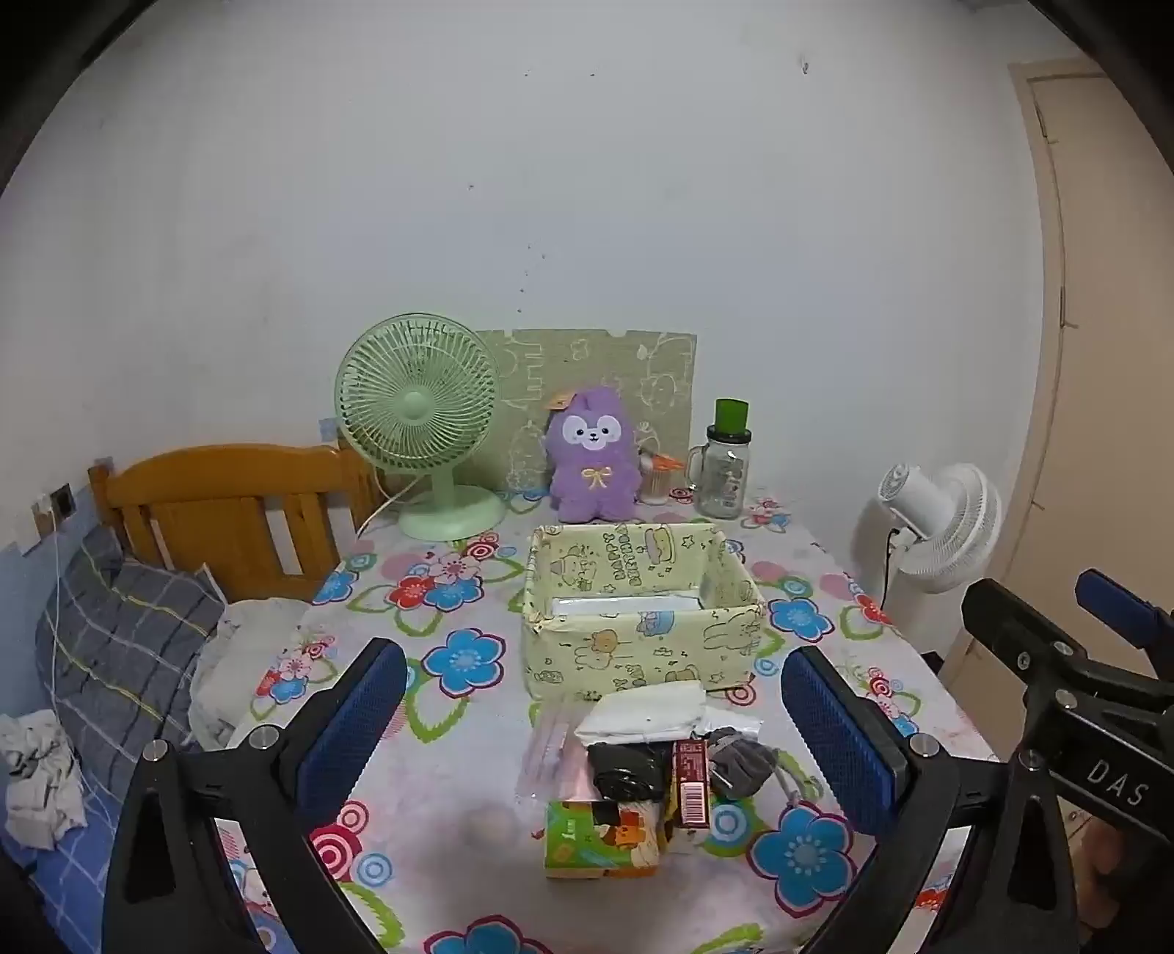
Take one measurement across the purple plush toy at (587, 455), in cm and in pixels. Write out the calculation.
Actual size ≈ 13.1 cm
Opposite edges: (552, 459), (635, 451)
Size in pixels = √((635 - 552)² + (459 - 451)²) = 83 px
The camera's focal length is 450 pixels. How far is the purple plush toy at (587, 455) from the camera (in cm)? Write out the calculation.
Depth = focal length · actual size / size in pixels = 450 · 13.1 / 83 = 71.0 cm
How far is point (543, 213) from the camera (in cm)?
61.3
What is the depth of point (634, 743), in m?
0.29
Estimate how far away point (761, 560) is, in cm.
59.2
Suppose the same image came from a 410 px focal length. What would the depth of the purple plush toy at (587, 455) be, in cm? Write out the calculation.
Depth = focal length · actual size / size in pixels = 410 · 13.1 / 83 = 64.7 cm
